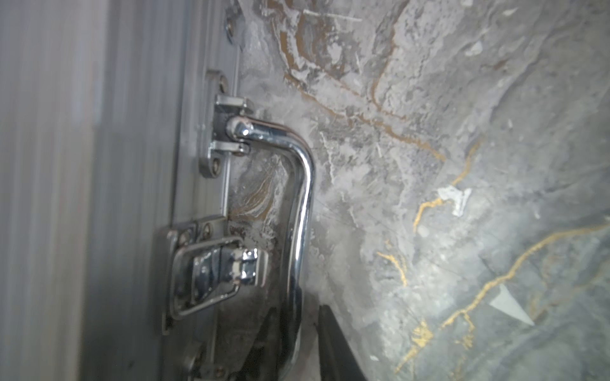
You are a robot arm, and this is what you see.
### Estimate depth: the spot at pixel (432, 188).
Maybe 9.5 cm.

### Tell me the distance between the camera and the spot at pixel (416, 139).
9.5 cm from the camera.

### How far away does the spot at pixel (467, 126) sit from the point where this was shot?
Roughly 9.3 cm from the viewpoint.

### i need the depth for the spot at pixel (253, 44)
10.2 cm from the camera.

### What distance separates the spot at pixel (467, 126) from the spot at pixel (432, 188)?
Looks like 2.9 cm.

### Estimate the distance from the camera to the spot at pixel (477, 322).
Looks like 9.3 cm.

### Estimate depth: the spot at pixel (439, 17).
About 9.4 cm.

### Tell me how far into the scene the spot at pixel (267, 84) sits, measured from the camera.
Roughly 10.1 cm.

